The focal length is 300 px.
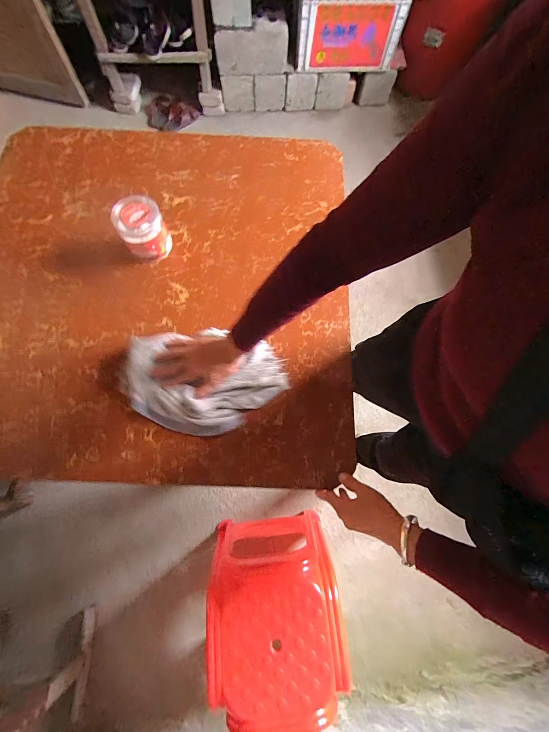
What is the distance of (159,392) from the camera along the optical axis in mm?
525

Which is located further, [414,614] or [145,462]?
[414,614]

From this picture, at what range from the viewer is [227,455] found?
1.677 feet

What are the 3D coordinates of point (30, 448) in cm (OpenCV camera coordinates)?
(-41.7, 14.1, 50.9)

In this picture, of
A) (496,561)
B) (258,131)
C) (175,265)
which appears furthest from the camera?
(258,131)

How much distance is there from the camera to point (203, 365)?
519mm

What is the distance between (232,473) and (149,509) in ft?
2.402

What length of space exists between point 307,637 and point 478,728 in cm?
60.4

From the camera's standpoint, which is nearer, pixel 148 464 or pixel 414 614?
pixel 148 464

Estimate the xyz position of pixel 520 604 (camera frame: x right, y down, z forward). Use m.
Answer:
(0.220, 0.213, 0.266)

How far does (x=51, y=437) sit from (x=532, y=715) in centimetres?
132.7

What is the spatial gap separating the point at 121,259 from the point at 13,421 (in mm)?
366

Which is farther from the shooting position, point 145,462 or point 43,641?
point 43,641

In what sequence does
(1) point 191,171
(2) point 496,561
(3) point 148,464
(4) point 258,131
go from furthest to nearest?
(4) point 258,131 > (1) point 191,171 > (3) point 148,464 > (2) point 496,561

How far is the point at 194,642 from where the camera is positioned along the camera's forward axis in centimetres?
91.8

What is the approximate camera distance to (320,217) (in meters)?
0.672

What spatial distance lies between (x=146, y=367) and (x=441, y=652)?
48.21 inches

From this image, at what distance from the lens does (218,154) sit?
71.2 centimetres

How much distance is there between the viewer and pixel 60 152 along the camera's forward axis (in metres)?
0.705

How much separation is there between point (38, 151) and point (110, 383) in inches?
24.53

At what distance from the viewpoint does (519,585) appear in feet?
0.895

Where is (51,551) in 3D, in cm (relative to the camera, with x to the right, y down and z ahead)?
(-71.9, 59.9, 96.2)

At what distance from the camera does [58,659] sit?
33.20 inches
